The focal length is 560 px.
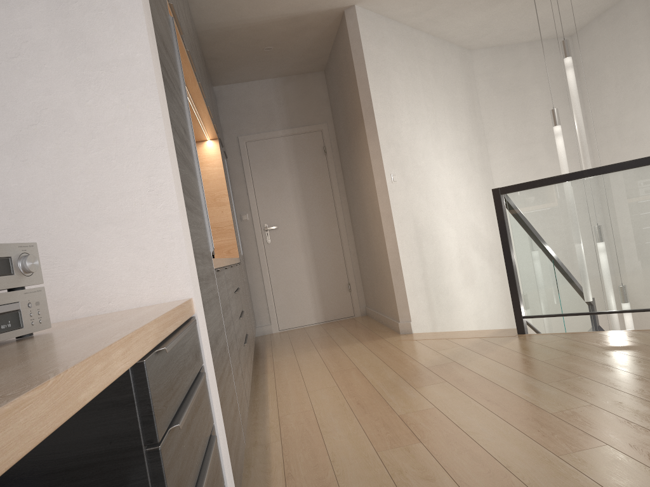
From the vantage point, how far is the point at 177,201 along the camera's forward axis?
1.43 meters

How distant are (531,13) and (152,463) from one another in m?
5.79

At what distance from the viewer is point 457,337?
4.06m

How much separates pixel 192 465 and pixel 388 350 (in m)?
3.12

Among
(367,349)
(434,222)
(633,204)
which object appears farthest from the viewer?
(434,222)

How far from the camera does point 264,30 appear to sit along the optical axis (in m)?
4.73

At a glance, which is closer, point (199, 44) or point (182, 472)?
point (182, 472)

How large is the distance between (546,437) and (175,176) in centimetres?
157

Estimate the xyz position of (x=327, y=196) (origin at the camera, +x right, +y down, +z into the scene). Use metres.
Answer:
(0.02, -0.51, 6.10)

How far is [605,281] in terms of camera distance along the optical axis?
3.46 meters

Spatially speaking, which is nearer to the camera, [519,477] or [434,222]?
[519,477]

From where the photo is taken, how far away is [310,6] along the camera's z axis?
4433 millimetres

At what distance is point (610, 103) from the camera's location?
599 cm

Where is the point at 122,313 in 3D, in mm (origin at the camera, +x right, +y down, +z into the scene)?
(-460, 159, 1277)

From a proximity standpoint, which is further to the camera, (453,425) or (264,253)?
(264,253)

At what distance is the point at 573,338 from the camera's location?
3.41m

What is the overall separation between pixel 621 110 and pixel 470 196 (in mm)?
1827

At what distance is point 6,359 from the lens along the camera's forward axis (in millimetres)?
702

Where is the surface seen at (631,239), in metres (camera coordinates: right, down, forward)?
(1.82, -0.02, 3.35)

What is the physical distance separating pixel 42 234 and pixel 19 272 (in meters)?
0.40

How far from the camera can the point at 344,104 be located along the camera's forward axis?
533cm

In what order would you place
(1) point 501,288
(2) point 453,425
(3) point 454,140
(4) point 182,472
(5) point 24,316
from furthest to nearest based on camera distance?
1. (1) point 501,288
2. (3) point 454,140
3. (2) point 453,425
4. (5) point 24,316
5. (4) point 182,472

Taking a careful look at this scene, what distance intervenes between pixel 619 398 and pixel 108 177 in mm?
2100
